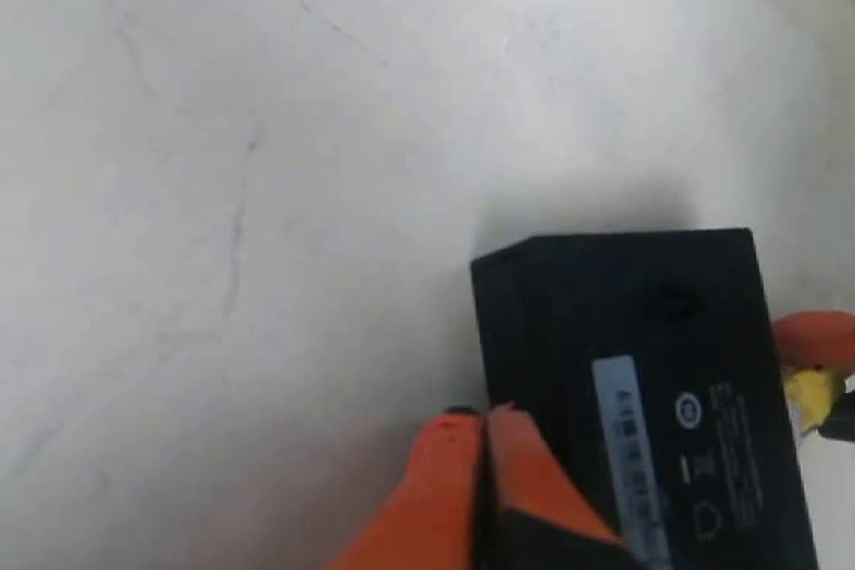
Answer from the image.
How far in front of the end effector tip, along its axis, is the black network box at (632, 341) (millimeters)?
approximately 9 mm
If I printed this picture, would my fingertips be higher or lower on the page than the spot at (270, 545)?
higher
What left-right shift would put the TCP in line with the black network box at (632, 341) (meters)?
0.024 m to the right
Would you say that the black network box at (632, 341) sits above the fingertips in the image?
yes
